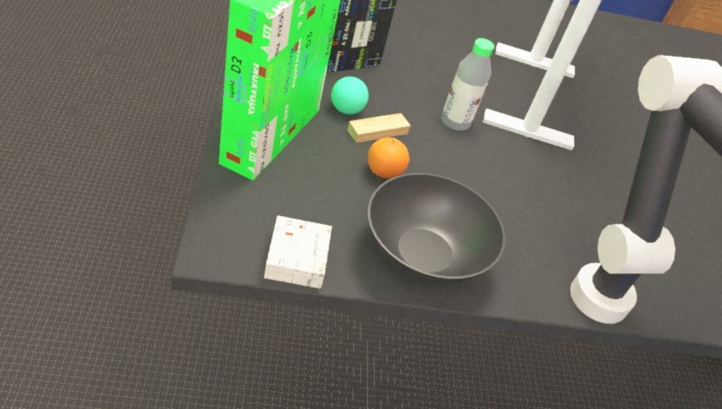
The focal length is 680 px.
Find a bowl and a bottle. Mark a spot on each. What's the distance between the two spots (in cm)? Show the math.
Bowl: pixel (435, 228), depth ≈ 96.8 cm
Bottle: pixel (468, 87), depth ≈ 109.0 cm
Offset across the image ≈ 23.2 cm
Depth offset = 109.0 − 96.8 = 12.2 cm
Total distance = √(offset across the image² + depth offset²) = √(23.2² + 12.2²) = 26.2 cm
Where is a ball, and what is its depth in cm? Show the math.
Position in the image: (349, 95)
Edges: (331, 95), (368, 95)
Span in the image = 368 − 331 = 37 px
Real span ≈ 5.9 cm
Depth = focal length × real span / span in the image = 680 × 5.9 / 37 = 108.4 cm
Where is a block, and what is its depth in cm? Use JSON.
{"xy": [378, 128], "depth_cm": 108.2}
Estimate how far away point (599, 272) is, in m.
0.898
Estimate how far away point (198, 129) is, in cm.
219.0
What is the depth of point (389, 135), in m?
1.099
